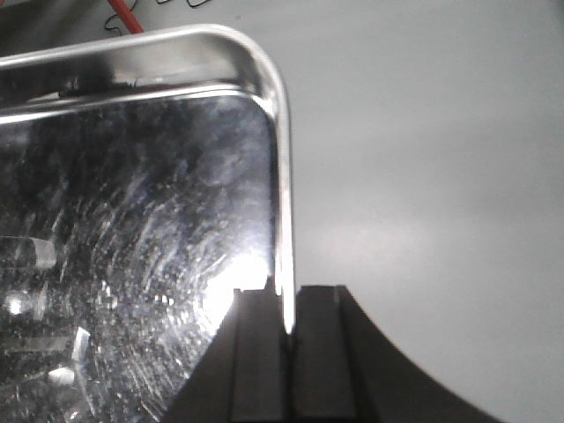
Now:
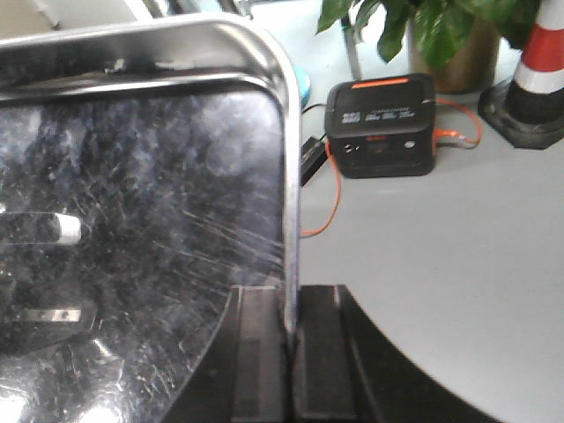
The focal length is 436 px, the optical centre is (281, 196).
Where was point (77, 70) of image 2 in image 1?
[40, 95]
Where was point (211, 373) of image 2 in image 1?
on the gripper
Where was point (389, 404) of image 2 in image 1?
on the gripper
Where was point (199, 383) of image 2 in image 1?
on the gripper
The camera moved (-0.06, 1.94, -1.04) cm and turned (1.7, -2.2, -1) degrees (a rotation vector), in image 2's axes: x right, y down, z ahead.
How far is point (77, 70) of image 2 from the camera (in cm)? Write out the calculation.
Same point in image 1: (40, 95)
Lens distortion: small
Without the rotation = (40, 95) rotated by (-1.7, 2.2, 1) degrees = (64, 106)
Parallax in y = 106 - 70 = 36 px
Pixels from centre = 106 - 196 = -90 px
Depth = (focal length * move down - pixels from centre * move ahead) / parallax = (436 * 1.94 - (-90) * (-1.04)) / 36 = (845.84 - 93.6) / 36 = 752.24 / 36 = 20.9 cm
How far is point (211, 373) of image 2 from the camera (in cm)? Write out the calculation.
Same point in image 1: it moves with the camera, so can't triangulate
Depth by eye: about 8.5 cm
